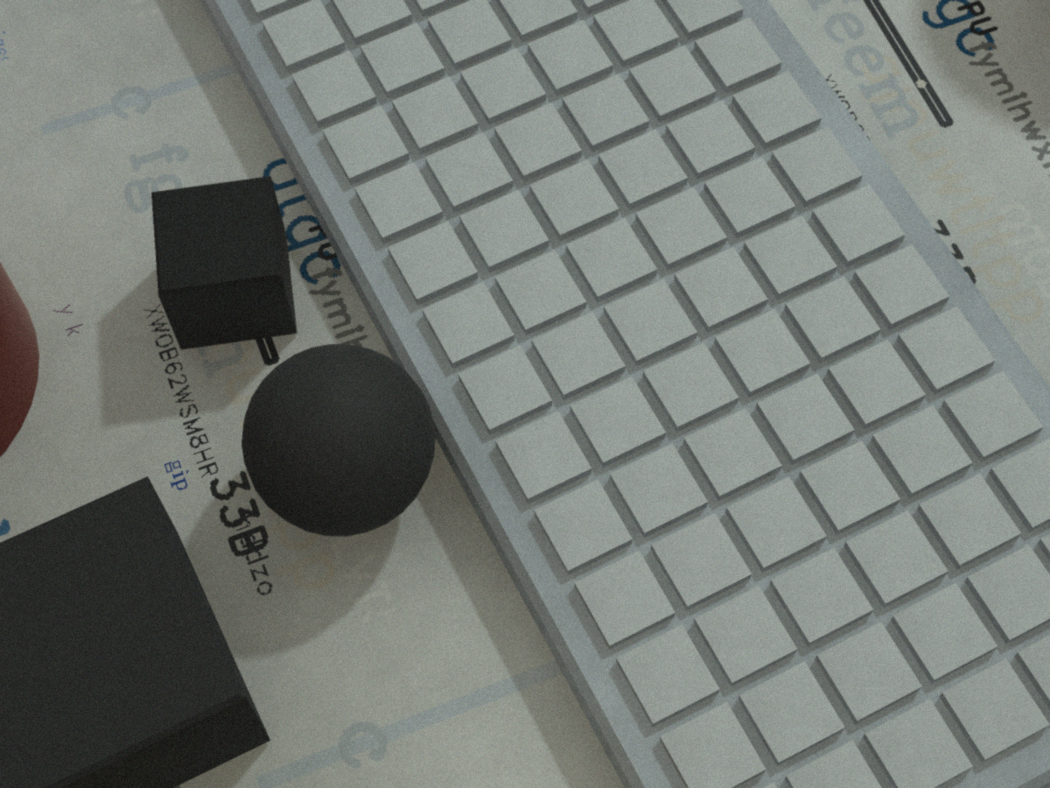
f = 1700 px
The camera is separated from the ball seen at (338, 439) by thirty-six centimetres.
From the viewpoint of this photo, the keyboard seen at (690, 376) is thirty-nine centimetres away.
The camera is separated from the block seen at (223, 263) by thirty-nine centimetres.
The photo places the spot at (819, 787) at a depth of thirty-five centimetres.
From the viewpoint of this photo, the spot at (710, 116) is forty-two centimetres away.
The spot at (587, 738) lies at roughly thirty-seven centimetres from the camera.
